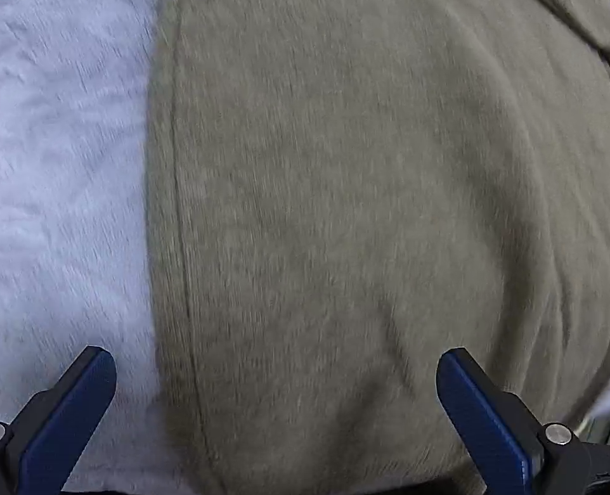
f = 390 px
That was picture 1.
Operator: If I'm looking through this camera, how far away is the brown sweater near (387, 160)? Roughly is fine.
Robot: It's roughly 155 mm from the lens.
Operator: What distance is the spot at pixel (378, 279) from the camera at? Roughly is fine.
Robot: 153 mm, roughly.
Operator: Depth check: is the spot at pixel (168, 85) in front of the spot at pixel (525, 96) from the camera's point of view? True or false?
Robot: True.
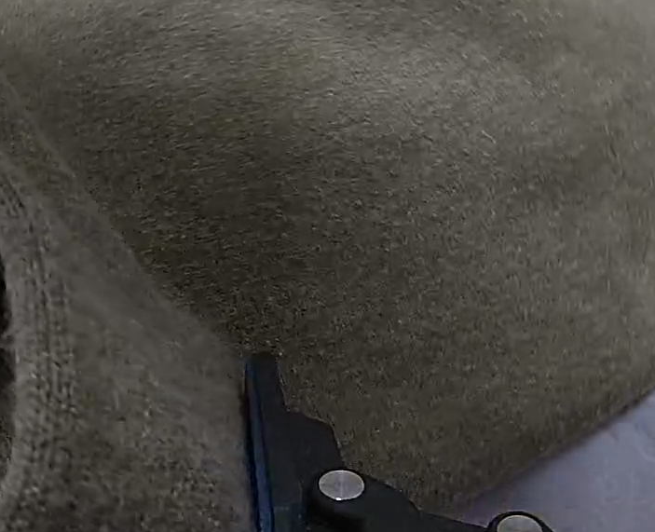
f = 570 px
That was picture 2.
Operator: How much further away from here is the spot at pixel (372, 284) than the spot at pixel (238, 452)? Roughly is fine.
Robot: Something like 57 mm.
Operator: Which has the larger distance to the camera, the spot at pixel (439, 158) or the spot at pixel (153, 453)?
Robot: Looks like the spot at pixel (439, 158).
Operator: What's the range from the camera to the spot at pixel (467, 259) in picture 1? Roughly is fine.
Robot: I'd estimate 170 mm.
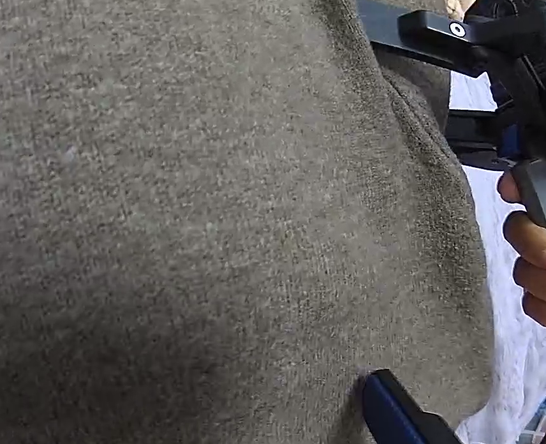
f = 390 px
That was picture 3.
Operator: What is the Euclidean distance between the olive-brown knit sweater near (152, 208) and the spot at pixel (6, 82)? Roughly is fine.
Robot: It's about 42 mm.
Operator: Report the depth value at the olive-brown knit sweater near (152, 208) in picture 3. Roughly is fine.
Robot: The camera is 82 mm from the olive-brown knit sweater near (152, 208) in picture 3.
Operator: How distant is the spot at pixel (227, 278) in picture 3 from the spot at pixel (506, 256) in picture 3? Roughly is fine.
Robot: Somewhere around 413 mm.
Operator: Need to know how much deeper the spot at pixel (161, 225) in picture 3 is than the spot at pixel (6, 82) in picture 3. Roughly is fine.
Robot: 21 mm more distance.
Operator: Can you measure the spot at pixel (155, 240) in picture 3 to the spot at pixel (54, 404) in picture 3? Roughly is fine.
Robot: 42 mm
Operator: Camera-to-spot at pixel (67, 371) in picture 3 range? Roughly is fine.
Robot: 67 mm from the camera.
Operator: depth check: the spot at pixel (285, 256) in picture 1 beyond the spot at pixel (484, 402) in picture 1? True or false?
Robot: True.
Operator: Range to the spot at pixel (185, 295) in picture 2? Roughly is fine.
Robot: Maybe 141 mm.
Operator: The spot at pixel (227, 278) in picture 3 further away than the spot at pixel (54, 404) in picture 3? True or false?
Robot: True.
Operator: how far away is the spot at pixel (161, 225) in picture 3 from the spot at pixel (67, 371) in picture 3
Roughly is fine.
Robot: Straight line: 38 mm.
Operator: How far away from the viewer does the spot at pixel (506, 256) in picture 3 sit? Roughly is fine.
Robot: Maybe 396 mm.
